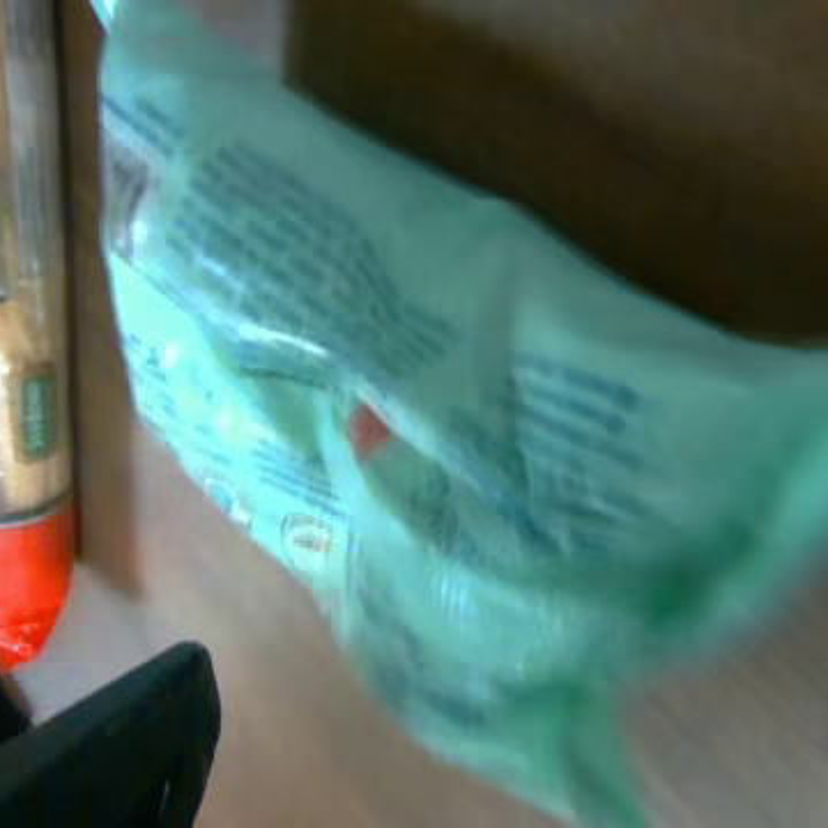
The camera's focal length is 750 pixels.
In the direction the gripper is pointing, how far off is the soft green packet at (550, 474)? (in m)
approximately 0.008 m
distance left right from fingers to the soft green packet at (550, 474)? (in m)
0.003 m to the right
